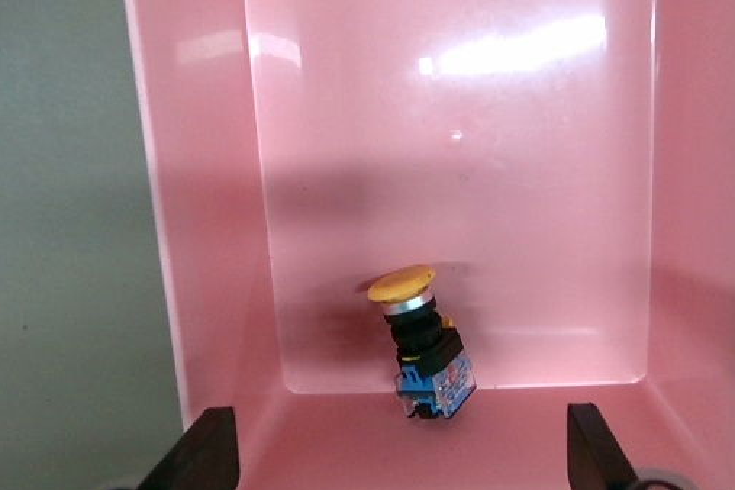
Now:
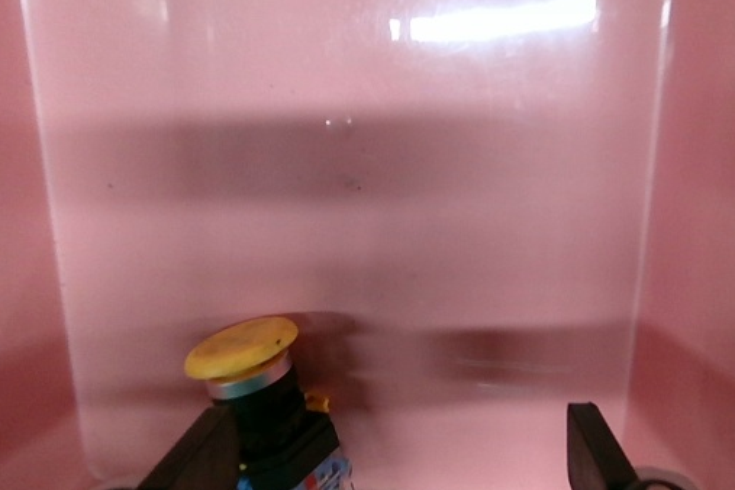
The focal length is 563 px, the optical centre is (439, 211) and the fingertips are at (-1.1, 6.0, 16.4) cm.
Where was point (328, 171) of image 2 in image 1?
[448, 170]
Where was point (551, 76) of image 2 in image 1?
[582, 91]
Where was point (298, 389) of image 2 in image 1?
[436, 311]
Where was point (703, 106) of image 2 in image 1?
[679, 109]
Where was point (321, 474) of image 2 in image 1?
[455, 365]
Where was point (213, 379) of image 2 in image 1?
[388, 301]
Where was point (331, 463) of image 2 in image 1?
[460, 359]
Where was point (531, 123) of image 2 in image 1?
[572, 126]
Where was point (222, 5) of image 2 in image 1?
[377, 68]
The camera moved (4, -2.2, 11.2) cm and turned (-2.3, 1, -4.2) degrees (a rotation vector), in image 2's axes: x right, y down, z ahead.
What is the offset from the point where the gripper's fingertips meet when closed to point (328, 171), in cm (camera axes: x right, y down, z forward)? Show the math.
In image 1: (448, 170)
Lens distortion: small
With the camera's turn undone = (448, 170) rotated by (2.3, -1, 4.2) degrees = (442, 148)
Parallax in x = 442 - 328 = 114 px
Pixels from centre = 442 - 439 = 3 px
Depth = (focal length × move right - pixels from centre × move ahead) / parallax = (563 × 4 - 3 × 11.2) / 114 = (2252 - 33.6) / 114 = 2218.4 / 114 = 19.5 cm
Right of the camera = (x - centre x) × depth / focal length = (328 - 439) × 19.5 / 563 = -3.8 cm
Down from the camera = (y - centre y) × depth / focal length = (171 - 211) × 19.5 / 563 = -1.4 cm
Offset = (right, down, depth) - fingertips = (-3.8, -1.4, 19.5) - (-1.1, 6.0, 16.4) = (-2.7, -7.4, 3.1) cm
Would closing now pinch that exact spot? no
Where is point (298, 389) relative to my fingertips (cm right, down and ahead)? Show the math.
In image 1: (436, 311)
Lens distortion: small
With the camera's turn undone = (436, 311) rotated by (2.3, -1, 4.2) degrees = (420, 287)
Parallax in x = 420 - 298 = 122 px
Pixels from centre = 420 - 439 = -19 px
Depth = (focal length × move right - pixels from centre × move ahead) / parallax = (563 × 4 - (-19) × 11.2) / 122 = (2252 - (-212.8)) / 122 = 2464.8 / 122 = 20.2 cm
Right of the camera = (x - centre x) × depth / focal length = (298 - 439) × 20.2 / 563 = -5.1 cm
Down from the camera = (y - centre y) × depth / focal length = (389 - 211) × 20.2 / 563 = 6.4 cm
Offset = (right, down, depth) - fingertips = (-5.1, 6.4, 20.2) - (-1.1, 6.0, 16.4) = (-4.0, 0.4, 3.8) cm
Would closing now pinch that exact spot? no
